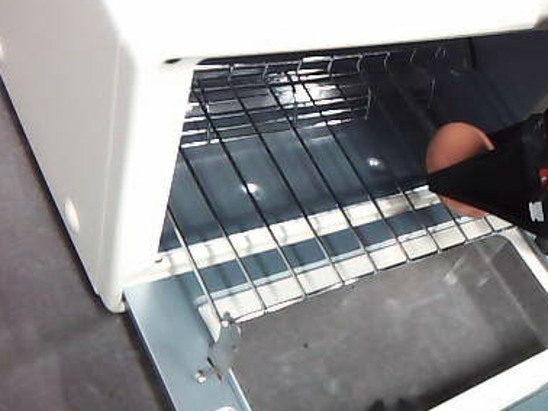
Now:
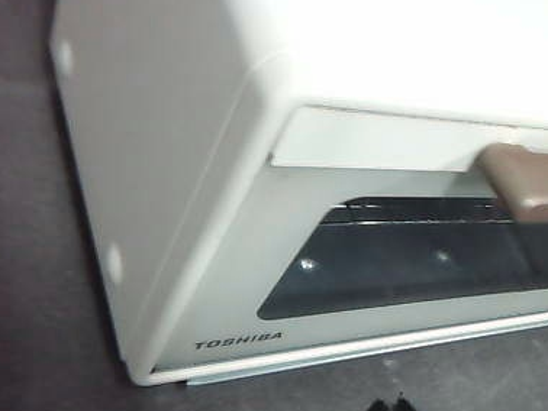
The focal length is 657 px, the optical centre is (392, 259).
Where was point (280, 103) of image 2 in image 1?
[146, 63]
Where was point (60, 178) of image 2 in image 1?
[17, 151]
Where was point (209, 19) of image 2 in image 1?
[86, 1]
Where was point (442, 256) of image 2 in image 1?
[373, 162]
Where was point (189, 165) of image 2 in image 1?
[100, 122]
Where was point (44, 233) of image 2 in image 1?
[12, 201]
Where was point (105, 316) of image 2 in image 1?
[78, 262]
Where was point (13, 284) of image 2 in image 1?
out of view
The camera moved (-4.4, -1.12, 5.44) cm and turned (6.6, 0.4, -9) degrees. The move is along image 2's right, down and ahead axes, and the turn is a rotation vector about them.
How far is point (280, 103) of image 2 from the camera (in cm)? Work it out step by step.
Match in image 1: (146, 63)
Lens distortion: small
Without the rotation = (146, 63) rotated by (-6.6, -0.4, 9) degrees = (175, 107)
Disparity in x = 175 - 280 = -105 px
Pixels from centre = 175 - 392 = -217 px
Depth = (focal length × move right - pixels from centre × move ahead) / disparity = (657 × (-4.4) - (-217) × 5.44) / (-105) = (-2890.8 - (-1180.48)) / (-105) = -1710.32 / (-105) = 16.3 cm
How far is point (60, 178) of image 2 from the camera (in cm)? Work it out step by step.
Match in image 1: (17, 151)
Lens distortion: small
Without the rotation = (17, 151) rotated by (-6.6, -0.4, 9) degrees = (33, 170)
Disparity in x = 33 - 60 = -27 px
Pixels from centre = 33 - 392 = -359 px
Depth = (focal length × move right - pixels from centre × move ahead) / disparity = (657 × (-4.4) - (-359) × 5.44) / (-27) = (-2890.8 - (-1952.96)) / (-27) = -937.84 / (-27) = 34.7 cm
